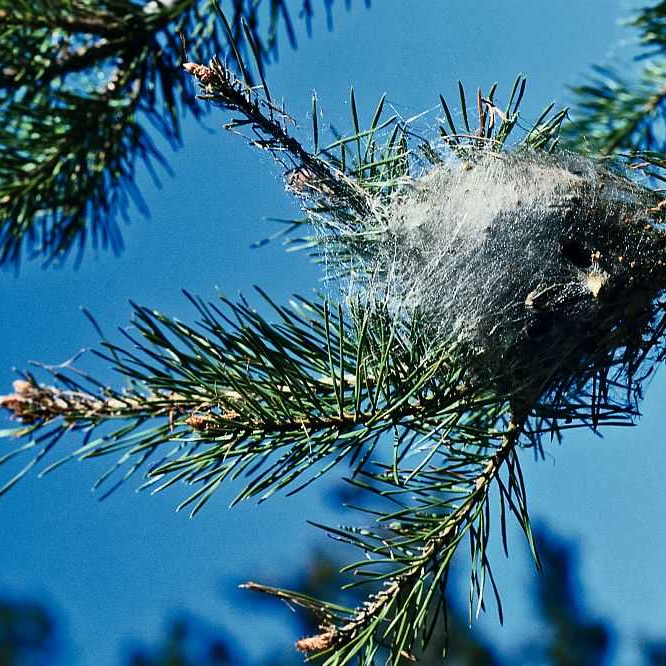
Q: Please report the distance between the lens and the surface at [434, 185]. Measure in centimeters.
A: 70.7 cm
Q: How far does the pine branch near [413, 568] lie from the point of view of this shot in centimeters?
A: 70.3 cm
Q: camera to the surface at [543, 275] distance pls
Measure in centimeters.
A: 68.4 cm
Q: Looking at this photo, what's the depth of the surface at [261, 408] in centimeters?
A: 68.3 cm
Q: How far is the surface at [557, 403] from me, looking through this camera in centimeters?
A: 70.5 cm
